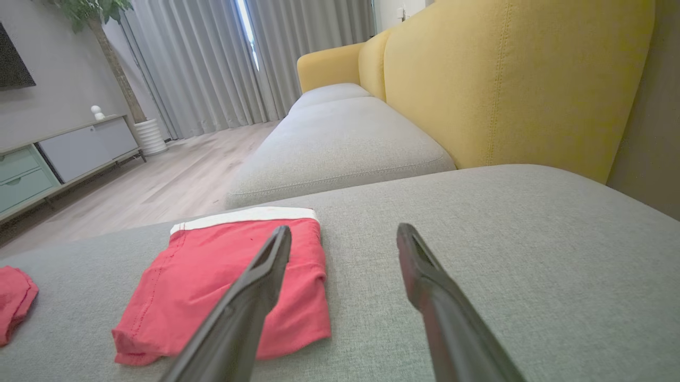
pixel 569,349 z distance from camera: 6.2 inches
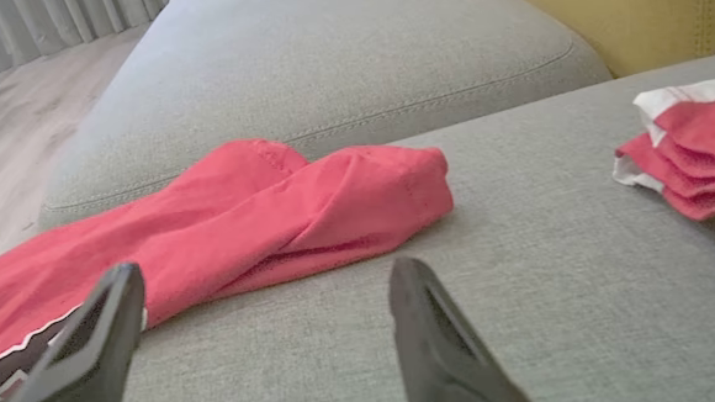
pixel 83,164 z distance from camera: 22.4 inches
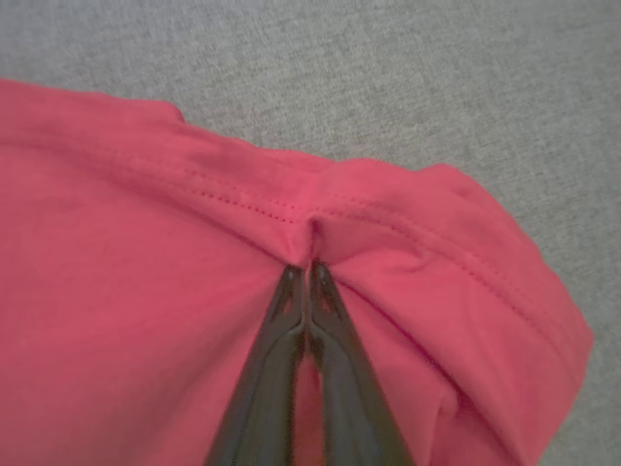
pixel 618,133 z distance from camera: 4.7 inches
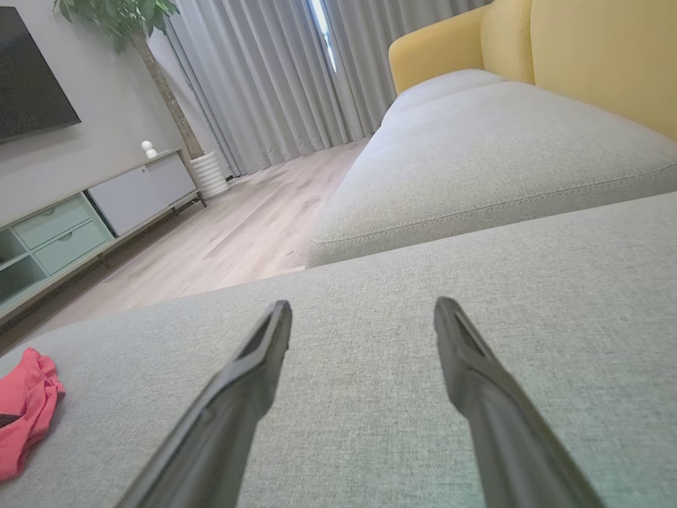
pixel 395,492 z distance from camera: 5.1 inches
